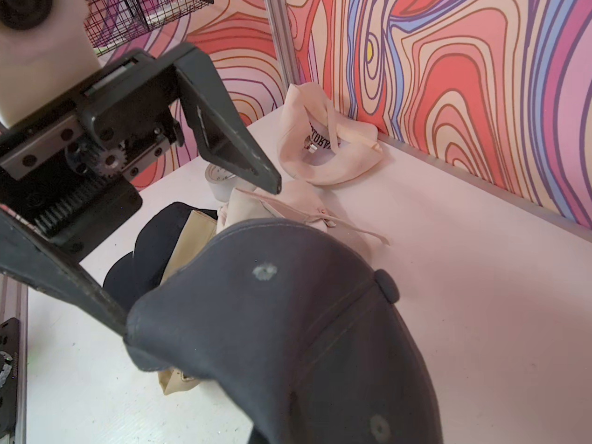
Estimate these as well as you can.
[INFO] camera-to-cream cap at (x=317, y=147) distance: 636 millimeters
[INFO] the spot at (x=518, y=1) depth: 392 millimeters
[INFO] the cream cap at (x=317, y=147) / the spot at (x=587, y=163) distance: 402 millimeters
[INFO] d(the spot at (x=518, y=1), the spot at (x=134, y=152)): 462 millimeters
